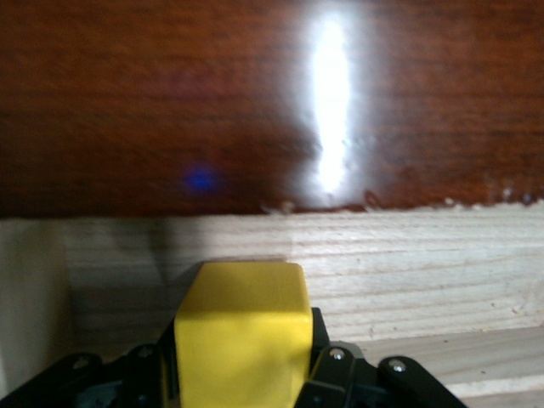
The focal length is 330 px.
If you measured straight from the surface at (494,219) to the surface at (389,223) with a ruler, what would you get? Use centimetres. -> roughly 6.5 cm
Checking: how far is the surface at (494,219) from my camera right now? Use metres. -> roughly 0.188 m
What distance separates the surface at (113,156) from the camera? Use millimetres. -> roughly 72 mm
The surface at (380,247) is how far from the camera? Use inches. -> roughly 7.1 in
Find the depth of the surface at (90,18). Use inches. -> roughly 2.6 in
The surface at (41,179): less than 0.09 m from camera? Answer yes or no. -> yes
